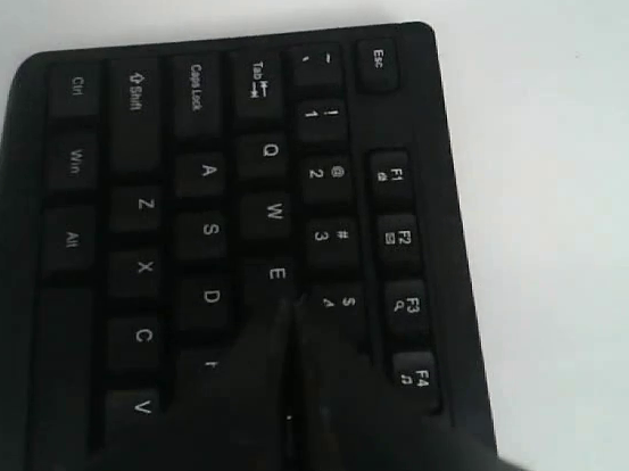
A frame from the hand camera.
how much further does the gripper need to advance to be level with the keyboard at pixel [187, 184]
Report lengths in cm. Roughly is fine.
Close to 6 cm.
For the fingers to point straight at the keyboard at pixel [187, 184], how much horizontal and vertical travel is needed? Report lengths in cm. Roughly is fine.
The offset is 3 cm left and 2 cm up.
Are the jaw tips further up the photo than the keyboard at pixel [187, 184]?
No.
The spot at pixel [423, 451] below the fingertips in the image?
Yes.
